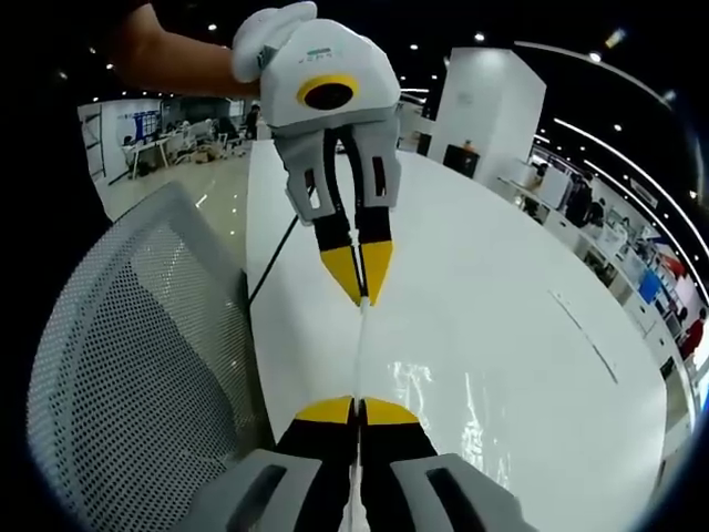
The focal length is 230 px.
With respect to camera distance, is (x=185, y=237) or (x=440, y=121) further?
(x=440, y=121)

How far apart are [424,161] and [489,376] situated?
1.39 metres

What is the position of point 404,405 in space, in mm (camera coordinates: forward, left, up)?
(196, -47, -114)

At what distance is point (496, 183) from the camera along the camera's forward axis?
2.18 m

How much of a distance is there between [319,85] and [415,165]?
117.4cm

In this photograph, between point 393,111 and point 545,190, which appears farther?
point 545,190

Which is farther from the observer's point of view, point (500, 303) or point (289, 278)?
point (500, 303)

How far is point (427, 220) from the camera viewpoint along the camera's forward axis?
20.64 inches

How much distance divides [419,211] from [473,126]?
2413mm

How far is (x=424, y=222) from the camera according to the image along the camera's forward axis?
1.674 feet

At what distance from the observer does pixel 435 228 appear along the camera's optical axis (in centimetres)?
49.7

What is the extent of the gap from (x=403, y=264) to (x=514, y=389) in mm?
249

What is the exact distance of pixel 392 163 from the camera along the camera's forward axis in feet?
0.45

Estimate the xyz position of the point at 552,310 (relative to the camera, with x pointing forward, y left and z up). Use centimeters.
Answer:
(34.5, -39.7, -5.5)

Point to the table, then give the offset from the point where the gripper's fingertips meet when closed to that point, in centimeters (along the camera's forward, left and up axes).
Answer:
[499,277], offset (26.4, -26.7, 6.6)

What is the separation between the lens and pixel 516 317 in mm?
313

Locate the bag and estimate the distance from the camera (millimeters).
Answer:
(427, 388), 211 millimeters

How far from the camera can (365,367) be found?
22.2 centimetres

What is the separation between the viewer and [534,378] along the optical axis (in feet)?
0.74
